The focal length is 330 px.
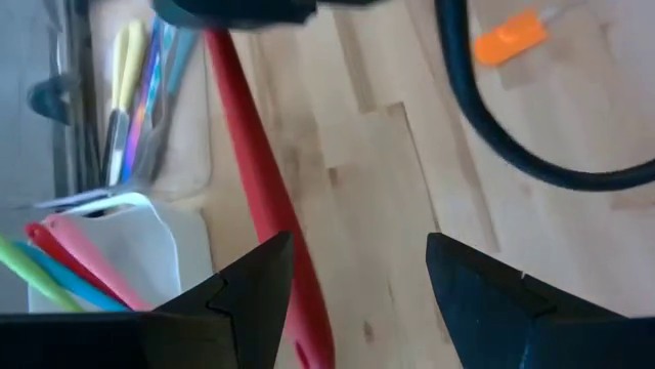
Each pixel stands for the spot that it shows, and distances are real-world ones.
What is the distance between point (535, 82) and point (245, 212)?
0.30 meters

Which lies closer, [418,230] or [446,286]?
[446,286]

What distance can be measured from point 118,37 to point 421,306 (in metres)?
0.46

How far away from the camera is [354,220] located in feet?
1.02

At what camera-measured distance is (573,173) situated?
0.27 metres

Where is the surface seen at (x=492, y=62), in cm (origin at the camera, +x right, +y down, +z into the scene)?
(14.8, -11.4, 29.9)

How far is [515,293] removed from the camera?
66 millimetres

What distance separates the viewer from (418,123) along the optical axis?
0.31 m

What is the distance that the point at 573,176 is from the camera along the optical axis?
10.69 inches

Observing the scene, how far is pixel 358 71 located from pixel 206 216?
0.22m

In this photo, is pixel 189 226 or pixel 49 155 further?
pixel 49 155

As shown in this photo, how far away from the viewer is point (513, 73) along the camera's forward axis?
295 millimetres

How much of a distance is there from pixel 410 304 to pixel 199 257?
0.663ft

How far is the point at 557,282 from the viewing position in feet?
0.86

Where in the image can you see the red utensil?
(260,185)

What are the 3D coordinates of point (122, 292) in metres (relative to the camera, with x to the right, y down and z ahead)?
(-0.189, 0.095, 0.298)

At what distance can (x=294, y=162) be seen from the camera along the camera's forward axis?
1.100 feet

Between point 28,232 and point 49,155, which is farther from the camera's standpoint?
point 49,155
